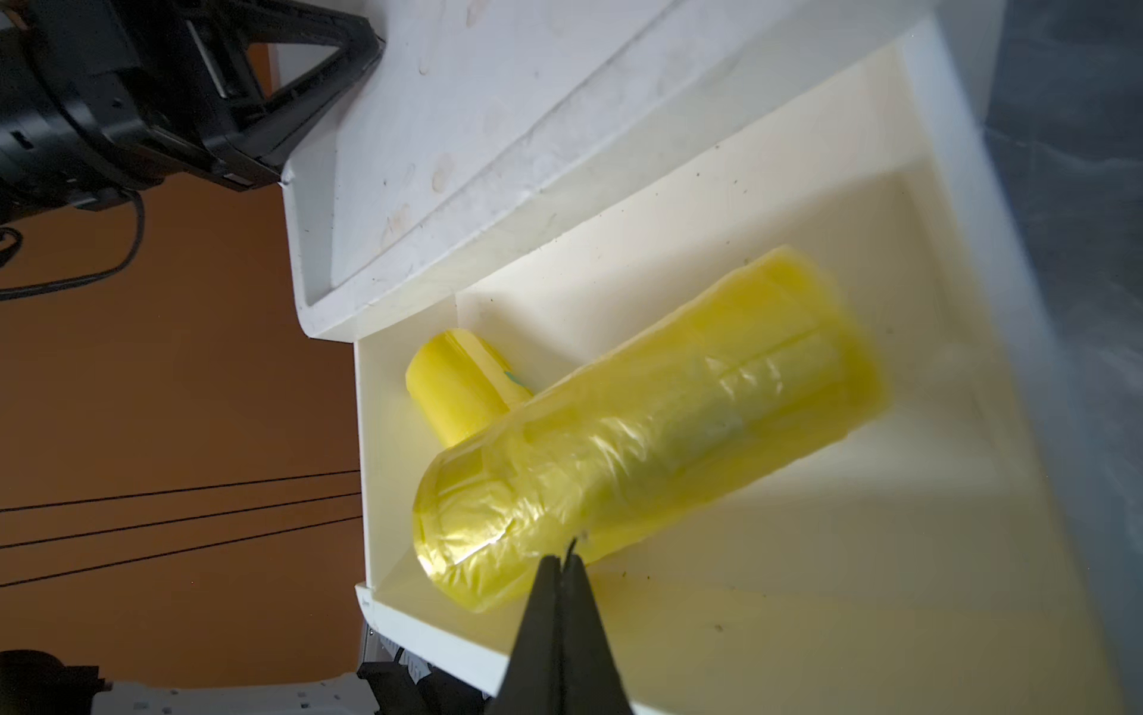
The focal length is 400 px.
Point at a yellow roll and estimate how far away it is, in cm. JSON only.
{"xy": [748, 381], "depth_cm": 9.7}
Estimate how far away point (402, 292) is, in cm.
14.6
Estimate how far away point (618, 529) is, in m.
0.11
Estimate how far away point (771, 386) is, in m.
0.10
